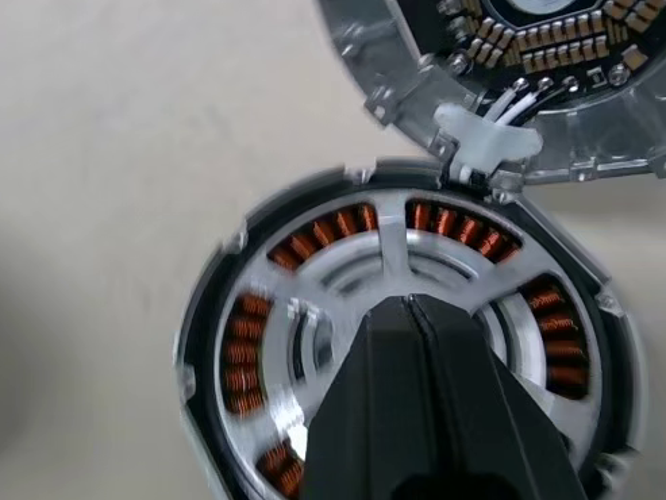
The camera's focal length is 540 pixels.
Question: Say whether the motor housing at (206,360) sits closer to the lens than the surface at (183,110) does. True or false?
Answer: true

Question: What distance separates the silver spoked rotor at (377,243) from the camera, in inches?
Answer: 5.0

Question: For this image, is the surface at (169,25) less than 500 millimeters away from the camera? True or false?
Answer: true

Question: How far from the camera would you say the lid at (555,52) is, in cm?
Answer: 10.7

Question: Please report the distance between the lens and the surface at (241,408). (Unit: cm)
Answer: 10.9

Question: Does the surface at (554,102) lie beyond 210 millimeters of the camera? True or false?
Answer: false

